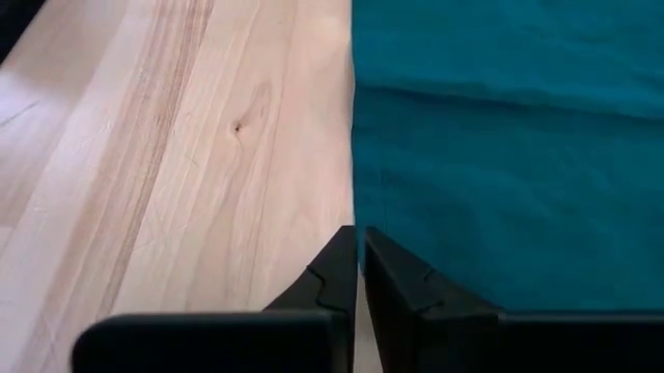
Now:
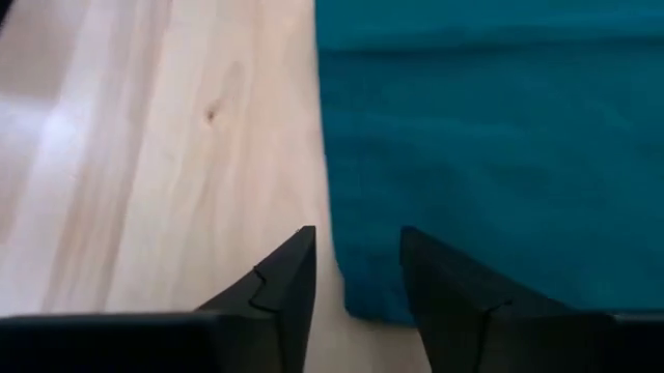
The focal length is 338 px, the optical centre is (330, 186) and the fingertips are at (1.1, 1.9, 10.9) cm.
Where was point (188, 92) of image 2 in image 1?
[216, 103]
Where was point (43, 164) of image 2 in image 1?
[63, 155]
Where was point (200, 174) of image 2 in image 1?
[222, 183]
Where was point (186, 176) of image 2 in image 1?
[208, 183]
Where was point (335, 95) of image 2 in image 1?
[367, 127]
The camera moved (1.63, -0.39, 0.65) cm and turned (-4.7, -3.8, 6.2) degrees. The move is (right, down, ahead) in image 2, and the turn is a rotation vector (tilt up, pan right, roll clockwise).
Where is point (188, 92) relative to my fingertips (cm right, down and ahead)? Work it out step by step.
In image 1: (216, 103)
Lens distortion: small
Corrected for the turn = (216, 103) rotated by (4.7, 3.8, -6.2) degrees = (228, 87)
Parallax in x = 228 - 188 = 40 px
Pixels from centre = 228 - 330 = -102 px
Depth = (focal length * move right - pixels from centre * move ahead) / parallax = (338 * 1.63 - (-102) * 0.65) / 40 = (550.94 - (-66.3)) / 40 = 617.24 / 40 = 15.4 cm
Right of the camera = (x - centre x) * depth / focal length = (188 - 330) * 15.4 / 338 = -6.5 cm
Down from the camera = (y - centre y) * depth / focal length = (92 - 186) * 15.4 / 338 = -4.3 cm
Offset = (right, down, depth) - fingertips = (-6.5, -4.3, 15.4) - (1.1, 1.9, 10.9) = (-7.6, -6.2, 4.5) cm
Between the fingers? no
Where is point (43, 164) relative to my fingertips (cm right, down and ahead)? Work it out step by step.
In image 1: (63, 155)
Lens distortion: small
Corrected for the turn = (63, 155) rotated by (4.7, 3.8, -6.2) degrees = (93, 156)
Parallax in x = 93 - 43 = 50 px
Pixels from centre = 93 - 330 = -237 px
Depth = (focal length * move right - pixels from centre * move ahead) / parallax = (338 * 1.63 - (-237) * 0.65) / 50 = (550.94 - (-154.05)) / 50 = 704.99 / 50 = 14.1 cm
Right of the camera ≈ -12.2 cm
Down from the camera ≈ -0.9 cm
Offset = (right, down, depth) - fingertips = (-12.2, -0.9, 14.1) - (1.1, 1.9, 10.9) = (-13.3, -2.8, 3.2) cm
Between the fingers? no
